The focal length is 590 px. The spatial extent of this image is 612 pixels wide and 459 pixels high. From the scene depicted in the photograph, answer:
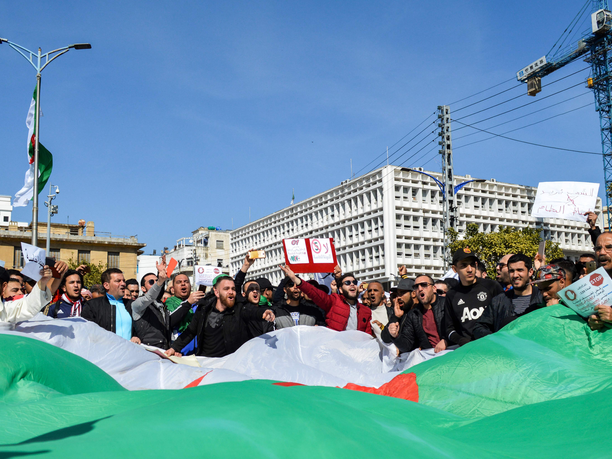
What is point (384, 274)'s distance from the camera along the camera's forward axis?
57.6m

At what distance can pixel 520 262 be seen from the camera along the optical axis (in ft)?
19.2

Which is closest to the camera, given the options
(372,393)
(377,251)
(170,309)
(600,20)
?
(372,393)

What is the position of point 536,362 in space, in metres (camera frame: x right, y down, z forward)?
(1.49, 0.86, 3.78)

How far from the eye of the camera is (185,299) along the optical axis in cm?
814

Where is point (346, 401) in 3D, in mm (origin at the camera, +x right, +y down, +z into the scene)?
(212, 906, 3082)

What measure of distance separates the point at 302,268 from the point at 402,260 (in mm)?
47914

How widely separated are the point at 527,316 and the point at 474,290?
1.59m

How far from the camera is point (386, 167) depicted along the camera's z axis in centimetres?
6013

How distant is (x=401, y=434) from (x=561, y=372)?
5.78 feet

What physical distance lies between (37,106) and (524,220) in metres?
61.7

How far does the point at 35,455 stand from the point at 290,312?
6.28 meters

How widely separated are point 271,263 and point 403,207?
22502 mm

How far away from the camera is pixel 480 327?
17.8 ft

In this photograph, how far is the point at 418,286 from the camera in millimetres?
6397

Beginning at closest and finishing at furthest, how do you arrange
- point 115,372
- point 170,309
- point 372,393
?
point 372,393 < point 115,372 < point 170,309

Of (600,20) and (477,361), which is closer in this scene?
(477,361)

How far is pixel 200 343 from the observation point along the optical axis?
6.49 m

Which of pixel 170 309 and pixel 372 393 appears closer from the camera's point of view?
pixel 372 393

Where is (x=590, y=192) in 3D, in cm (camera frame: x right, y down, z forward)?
(567, -73, 1163)

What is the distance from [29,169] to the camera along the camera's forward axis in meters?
14.6

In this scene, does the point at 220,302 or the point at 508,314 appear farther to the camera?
the point at 220,302

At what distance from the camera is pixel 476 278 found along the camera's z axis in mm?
6320
